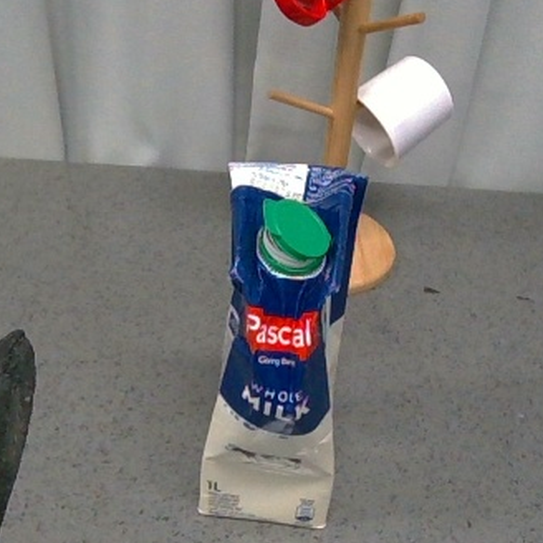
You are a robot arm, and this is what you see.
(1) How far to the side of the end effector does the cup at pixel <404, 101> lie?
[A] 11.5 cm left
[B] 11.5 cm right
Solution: [B]
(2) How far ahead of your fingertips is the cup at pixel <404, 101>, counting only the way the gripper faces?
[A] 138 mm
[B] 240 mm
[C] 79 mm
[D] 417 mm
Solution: [D]
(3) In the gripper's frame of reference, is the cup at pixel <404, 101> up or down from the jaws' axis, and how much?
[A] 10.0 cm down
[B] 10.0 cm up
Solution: [A]
